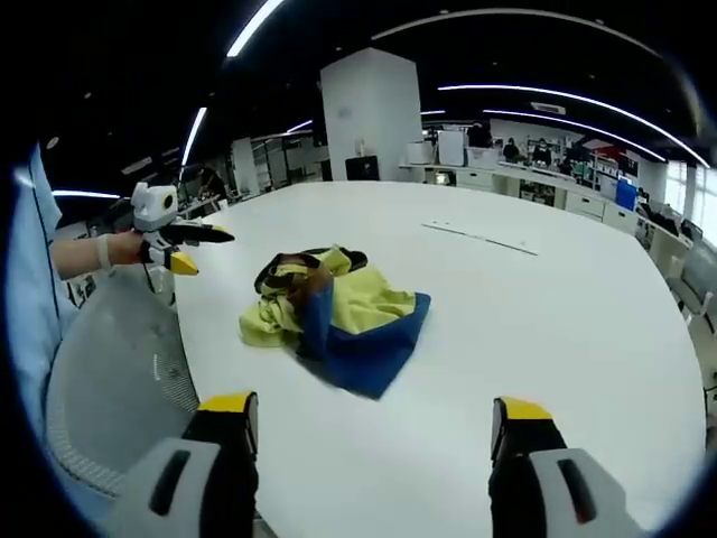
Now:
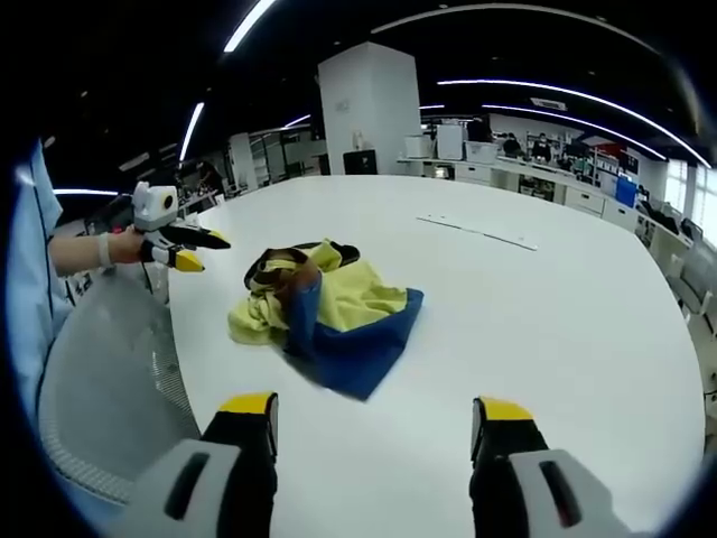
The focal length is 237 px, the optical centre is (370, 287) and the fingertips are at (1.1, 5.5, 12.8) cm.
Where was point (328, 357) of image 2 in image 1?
[340, 359]
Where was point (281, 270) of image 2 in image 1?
[293, 275]
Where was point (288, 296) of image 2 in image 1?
[301, 300]
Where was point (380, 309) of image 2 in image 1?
[390, 313]
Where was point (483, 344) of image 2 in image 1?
[489, 346]
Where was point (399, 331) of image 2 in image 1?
[409, 333]
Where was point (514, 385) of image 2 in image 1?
[522, 384]
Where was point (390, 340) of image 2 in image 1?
[400, 342]
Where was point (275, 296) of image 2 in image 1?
[287, 300]
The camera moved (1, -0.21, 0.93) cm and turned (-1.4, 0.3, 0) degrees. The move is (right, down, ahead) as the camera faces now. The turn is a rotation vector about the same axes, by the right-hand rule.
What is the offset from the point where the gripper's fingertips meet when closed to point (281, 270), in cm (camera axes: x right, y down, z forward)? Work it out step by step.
Same point in image 1: (293, 275)
Lens distortion: too large to triangulate
Depth ≈ 26.0 cm
Right of the camera ≈ -10.3 cm
Down from the camera ≈ -1.9 cm
Offset = (right, down, depth) - fingertips = (-10.3, -1.9, 26.0) - (1.1, 5.5, 12.8) = (-11.4, -7.4, 13.2) cm
If I closed now, would that point be between the fingertips? no
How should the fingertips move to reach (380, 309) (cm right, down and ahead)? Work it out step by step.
Same point in image 1: (390, 313)
Lens distortion: small
Without the rotation = (390, 313) rotated by (1.4, -0.3, 0) degrees = (389, 307)
Shift in x = 389 - 380 = 9 px, too small to triangulate
Depth ≈ 26.5 cm
Right of the camera = (x - centre x) · depth / focal length = (380 - 370) · 26.5 / 237 = 1.1 cm
Down from the camera = (y - centre y) · depth / focal length = (309 - 287) · 26.5 / 237 = 2.5 cm
Offset = (right, down, depth) - fingertips = (1.1, 2.5, 26.5) - (1.1, 5.5, 12.8) = (0.0, -3.0, 13.7) cm
If I closed now, would that point be between the fingertips? no
